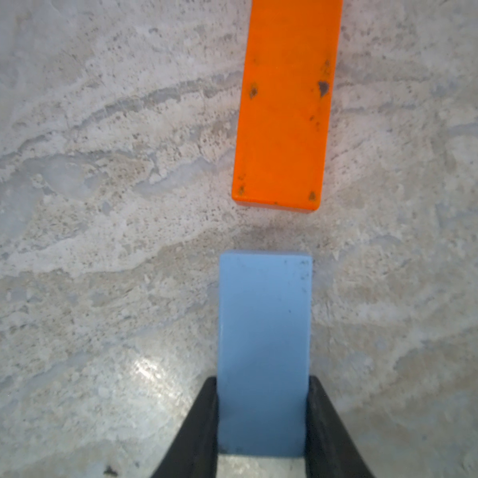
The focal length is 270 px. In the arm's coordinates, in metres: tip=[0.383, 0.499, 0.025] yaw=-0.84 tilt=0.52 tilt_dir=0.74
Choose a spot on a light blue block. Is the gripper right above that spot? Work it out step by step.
Light blue block: pixel (266, 315)
Spot straight below the gripper: (266, 391)
Error right in the image ≈ 0.000 m
Error up in the image ≈ 0.028 m
Image right, in the arm's axes = (cos(yaw), sin(yaw)) = (cos(-0.84), sin(-0.84)) = (0.667, -0.745)
Image up, in the arm's axes = (-sin(yaw), cos(yaw)) = (0.745, 0.667)
Move = error right × image right + error up × image up = 0.000 × (0.667, -0.745) + 0.028 × (0.745, 0.667) = (0.021, 0.019) m
New position = tip + move = (0.383, 0.499) + (0.021, 0.019) = (0.404, 0.518) m
Length of the move = √(0.021² + 0.019²) = 0.028 m
Lined up (within 0.02 m)? 0.028 ≥ 0.02, so no
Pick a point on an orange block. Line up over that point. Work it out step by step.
Orange block: pixel (284, 116)
Spot straight below the gripper: (266, 391)
Error right in the image ≈ 0.005 m
Error up in the image ≈ 0.087 m
Image right, in the arm's axes = (cos(yaw), sin(yaw)) = (cos(-0.84), sin(-0.84)) = (0.667, -0.745)
Image up, in the arm's axes = (-sin(yaw), cos(yaw)) = (0.745, 0.667)
Move = error right × image right + error up × image up = 0.005 × (0.667, -0.745) + 0.087 × (0.745, 0.667) = (0.068, 0.054) m
New position = tip + move = (0.383, 0.499) + (0.068, 0.054) = (0.451, 0.553) m
Length of the move = √(0.068² + 0.054²) = 0.087 m
Lined up before moving (within 0.02 m)? 0.087 ≥ 0.02, so no
